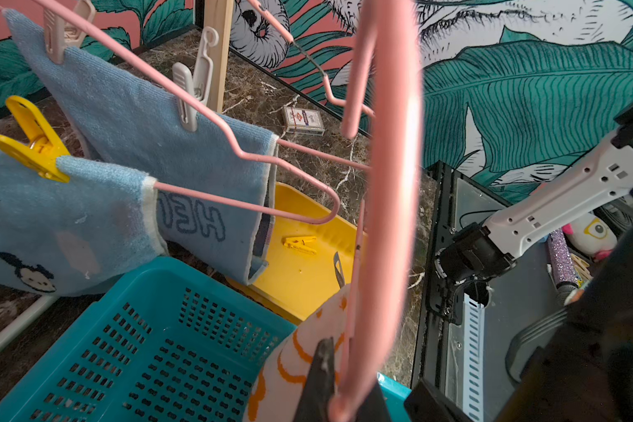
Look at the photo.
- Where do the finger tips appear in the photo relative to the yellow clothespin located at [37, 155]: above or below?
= below
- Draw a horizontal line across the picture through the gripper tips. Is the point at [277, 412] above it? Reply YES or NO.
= NO
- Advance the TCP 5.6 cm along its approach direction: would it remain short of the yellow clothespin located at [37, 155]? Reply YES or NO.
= YES
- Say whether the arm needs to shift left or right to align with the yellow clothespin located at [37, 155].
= left
